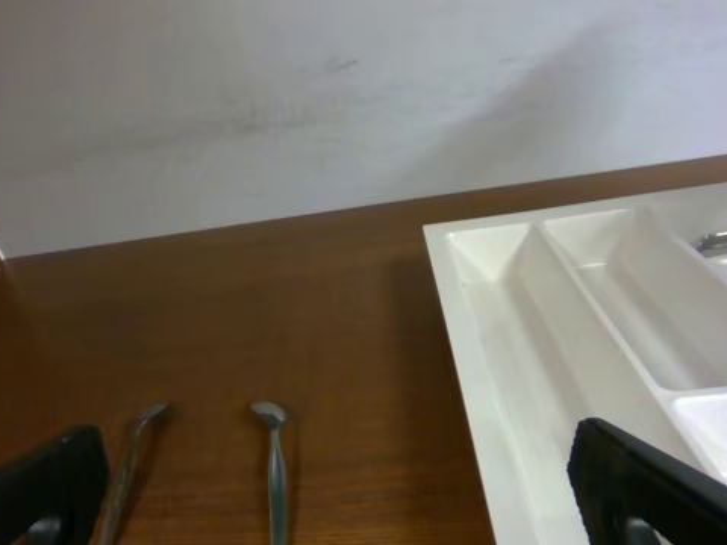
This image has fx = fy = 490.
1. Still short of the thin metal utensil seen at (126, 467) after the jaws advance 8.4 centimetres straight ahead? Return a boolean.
true
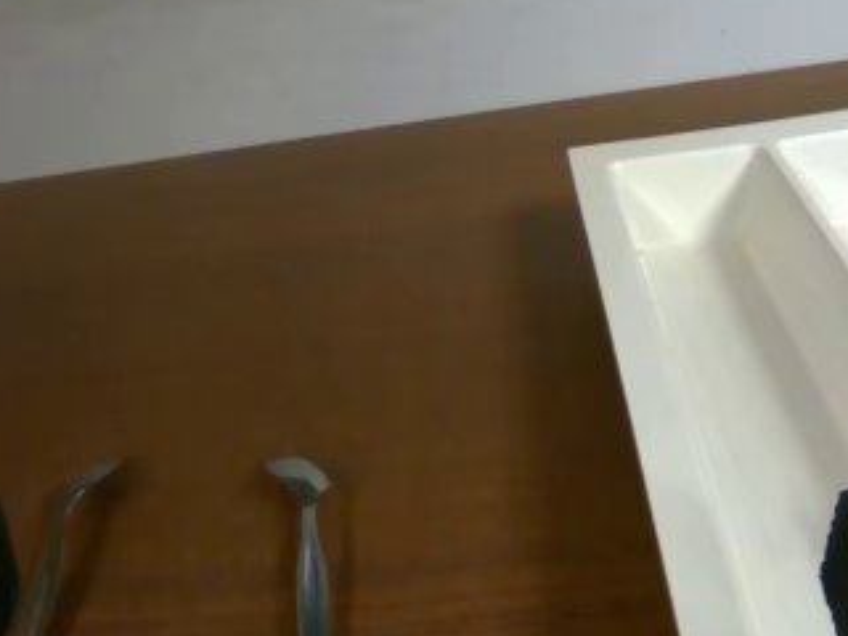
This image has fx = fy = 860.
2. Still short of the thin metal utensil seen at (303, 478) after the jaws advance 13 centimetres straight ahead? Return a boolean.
true
